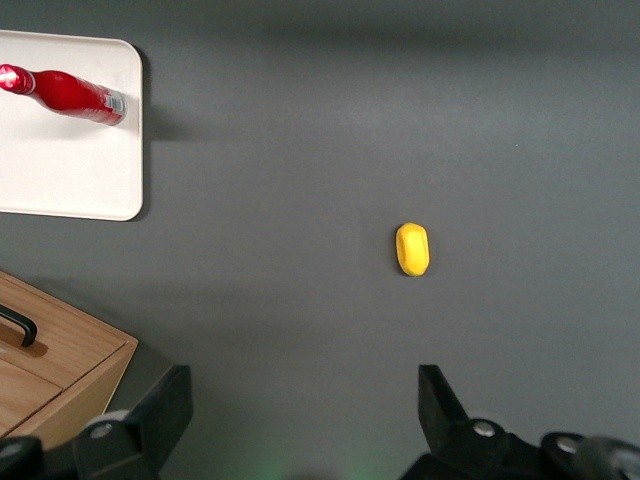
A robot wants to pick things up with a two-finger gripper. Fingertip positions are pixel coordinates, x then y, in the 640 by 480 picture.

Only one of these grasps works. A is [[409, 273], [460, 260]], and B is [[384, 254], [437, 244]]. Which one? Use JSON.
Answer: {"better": "B", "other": "finger_hits_object"}

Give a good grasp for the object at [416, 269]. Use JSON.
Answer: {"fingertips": [[390, 251], [430, 244]]}

